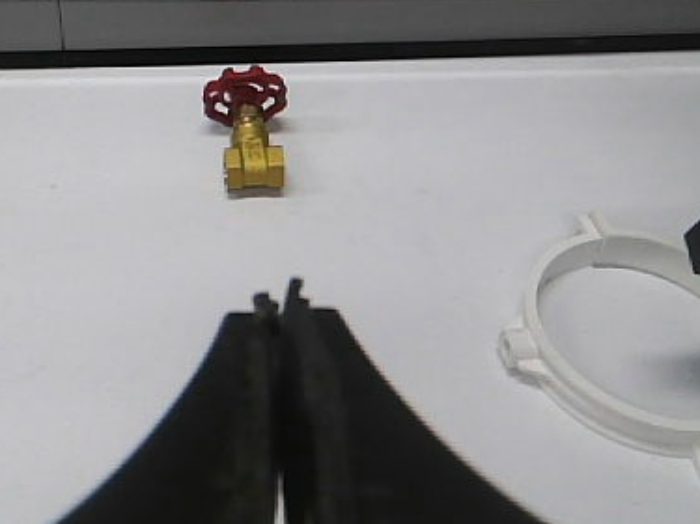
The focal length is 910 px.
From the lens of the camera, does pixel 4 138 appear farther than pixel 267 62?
No

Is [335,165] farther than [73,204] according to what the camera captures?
Yes

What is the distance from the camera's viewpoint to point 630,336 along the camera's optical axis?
48.2 centimetres

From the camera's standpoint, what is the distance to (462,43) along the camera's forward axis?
64.5 cm

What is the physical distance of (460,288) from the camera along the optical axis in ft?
1.619

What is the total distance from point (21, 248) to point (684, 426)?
332 millimetres

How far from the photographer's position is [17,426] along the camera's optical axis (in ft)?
1.334

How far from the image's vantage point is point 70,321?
1.475 ft

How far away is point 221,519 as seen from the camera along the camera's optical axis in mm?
77

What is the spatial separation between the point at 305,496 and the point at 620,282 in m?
0.435

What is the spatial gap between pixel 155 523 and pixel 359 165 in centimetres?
48.5

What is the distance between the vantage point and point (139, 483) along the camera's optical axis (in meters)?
0.084

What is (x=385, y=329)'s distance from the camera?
46.8 cm

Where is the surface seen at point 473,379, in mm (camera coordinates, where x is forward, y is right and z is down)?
(453, 58, 55)

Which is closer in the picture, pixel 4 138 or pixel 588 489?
pixel 588 489

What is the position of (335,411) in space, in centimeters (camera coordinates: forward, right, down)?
(9.9, -0.2, 1.6)

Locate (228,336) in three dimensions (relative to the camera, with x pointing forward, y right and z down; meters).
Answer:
(0.121, -0.016, 0.010)

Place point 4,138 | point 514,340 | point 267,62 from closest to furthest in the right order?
point 514,340 < point 4,138 < point 267,62

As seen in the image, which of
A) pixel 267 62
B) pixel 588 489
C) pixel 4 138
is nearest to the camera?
pixel 588 489

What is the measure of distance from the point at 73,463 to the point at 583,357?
247 millimetres

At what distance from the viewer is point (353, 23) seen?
0.615 meters

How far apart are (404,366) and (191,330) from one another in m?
0.105

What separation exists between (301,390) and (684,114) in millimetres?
572
